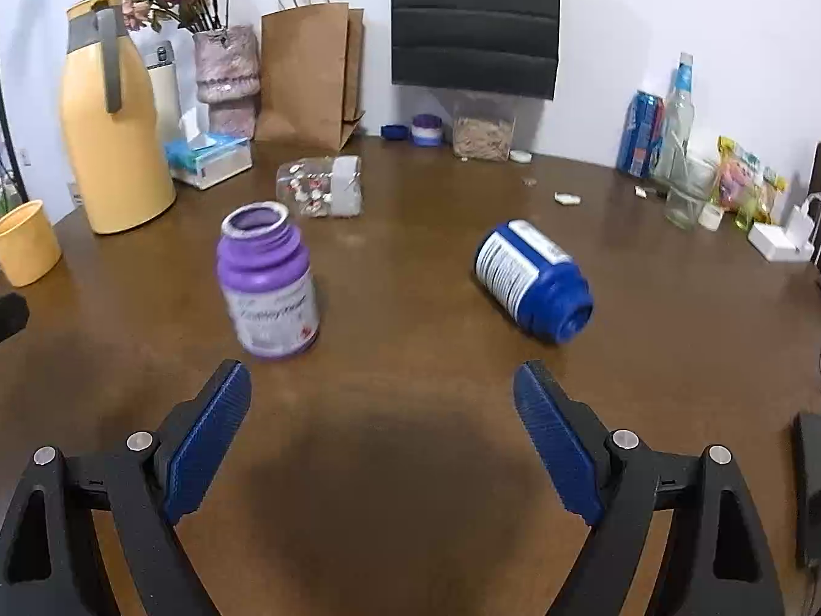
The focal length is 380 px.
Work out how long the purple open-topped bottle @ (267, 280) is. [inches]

4.2 inches

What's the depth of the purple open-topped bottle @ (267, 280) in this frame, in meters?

0.217 meters

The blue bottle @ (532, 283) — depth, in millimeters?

246 millimeters

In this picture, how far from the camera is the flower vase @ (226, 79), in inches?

23.5 inches

